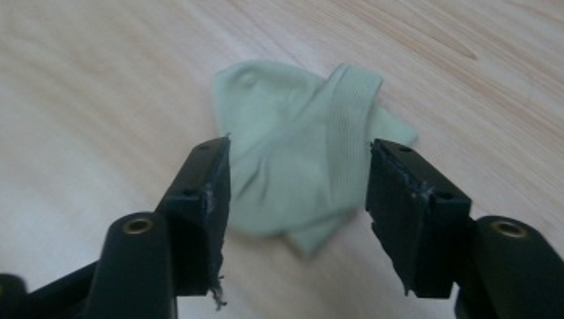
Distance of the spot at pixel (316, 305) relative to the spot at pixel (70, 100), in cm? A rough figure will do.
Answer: 16 cm
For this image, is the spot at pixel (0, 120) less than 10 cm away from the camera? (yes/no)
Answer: no
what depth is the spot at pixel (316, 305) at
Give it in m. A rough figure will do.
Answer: 0.15 m
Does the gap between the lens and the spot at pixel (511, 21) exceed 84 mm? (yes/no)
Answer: yes
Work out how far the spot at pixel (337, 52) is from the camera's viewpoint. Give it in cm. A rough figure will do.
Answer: 20 cm
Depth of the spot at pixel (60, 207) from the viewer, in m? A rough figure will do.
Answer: 0.16 m
